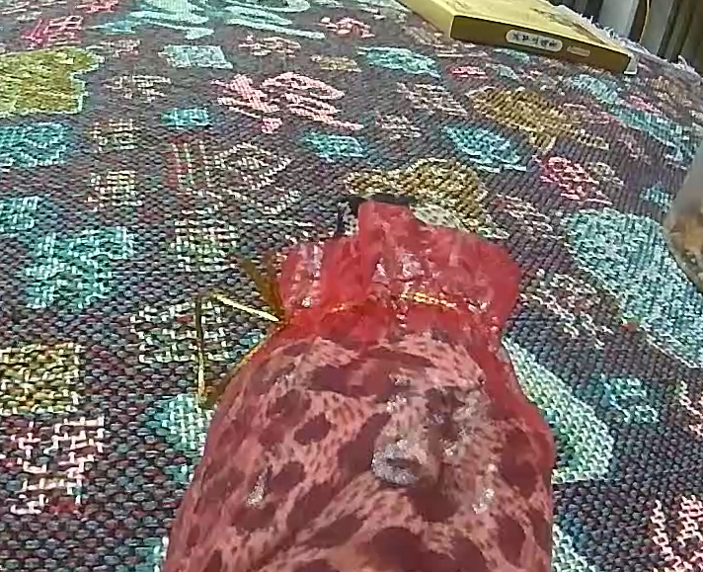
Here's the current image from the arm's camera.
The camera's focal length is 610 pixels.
Looking at point (594, 161) and point (380, 51), the one further back is point (380, 51).
From the lens, point (494, 28) is about 397 mm away.
Between point (553, 193) and point (426, 509), the greater distance from the camera belongs to point (553, 193).
